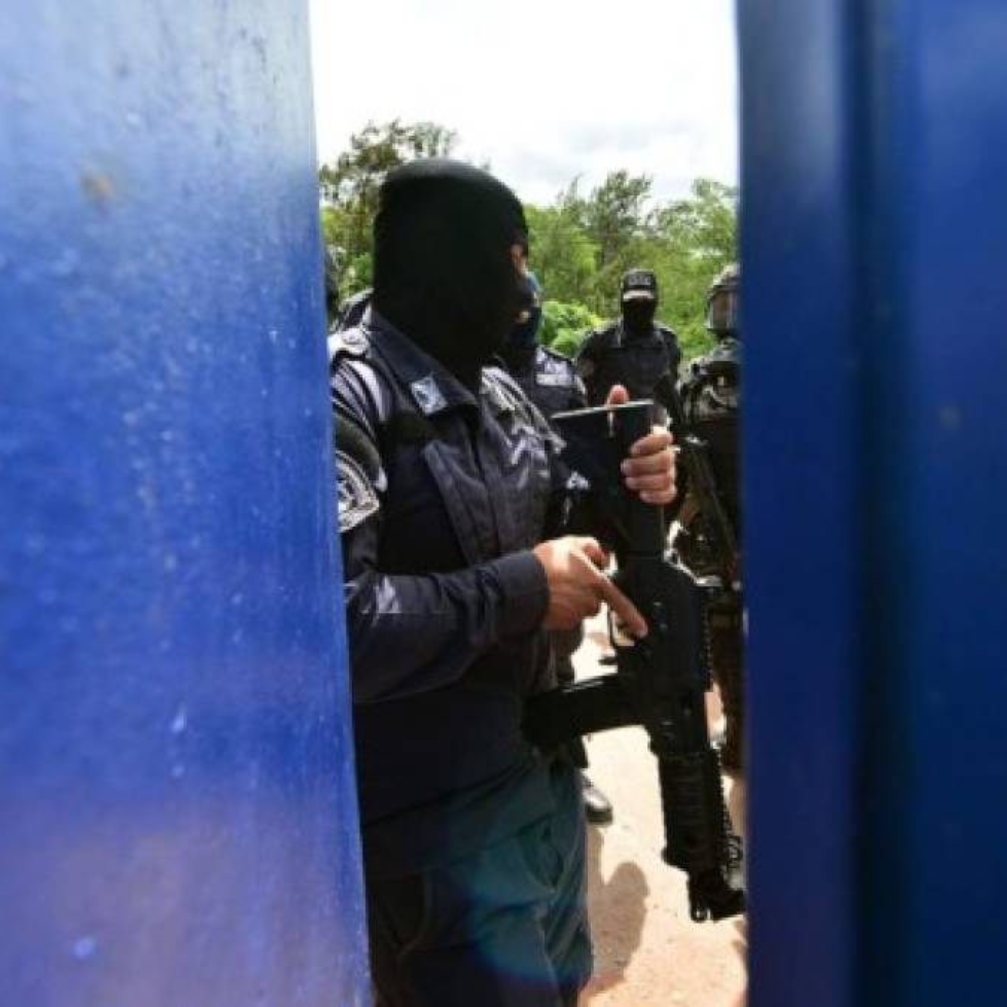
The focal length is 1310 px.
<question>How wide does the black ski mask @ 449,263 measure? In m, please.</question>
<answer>0.22</answer>
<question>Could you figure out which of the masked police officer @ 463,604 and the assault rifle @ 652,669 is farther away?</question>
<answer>assault rifle</answer>
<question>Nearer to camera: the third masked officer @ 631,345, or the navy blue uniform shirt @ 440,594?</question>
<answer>navy blue uniform shirt</answer>
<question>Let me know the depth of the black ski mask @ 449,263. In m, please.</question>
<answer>1.81</answer>
